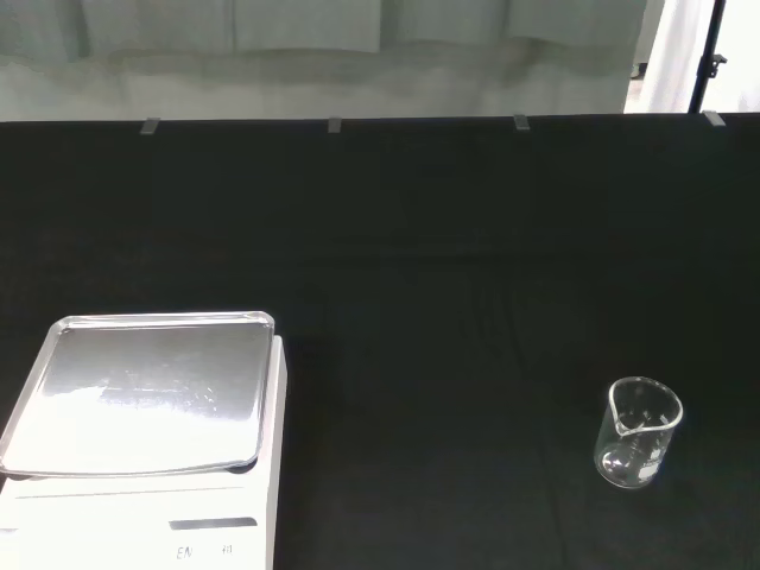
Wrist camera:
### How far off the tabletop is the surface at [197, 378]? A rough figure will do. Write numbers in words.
seven centimetres

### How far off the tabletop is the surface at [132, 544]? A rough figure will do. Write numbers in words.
five centimetres

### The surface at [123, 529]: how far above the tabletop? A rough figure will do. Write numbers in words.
five centimetres

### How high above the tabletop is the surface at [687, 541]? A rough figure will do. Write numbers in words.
zero centimetres

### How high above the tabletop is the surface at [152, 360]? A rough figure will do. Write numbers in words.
seven centimetres

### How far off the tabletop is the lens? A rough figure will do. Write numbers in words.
fifty centimetres

